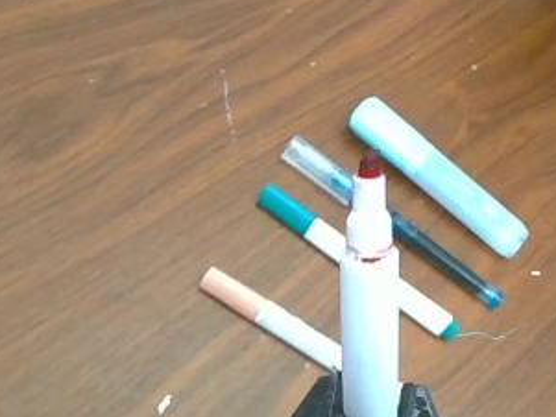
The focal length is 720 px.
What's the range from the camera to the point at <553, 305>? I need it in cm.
38.6
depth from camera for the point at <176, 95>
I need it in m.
0.396
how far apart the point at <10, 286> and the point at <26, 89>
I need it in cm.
10.2
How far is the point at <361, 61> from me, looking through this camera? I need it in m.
0.432
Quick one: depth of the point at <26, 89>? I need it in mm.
380
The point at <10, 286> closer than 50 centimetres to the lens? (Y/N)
Y
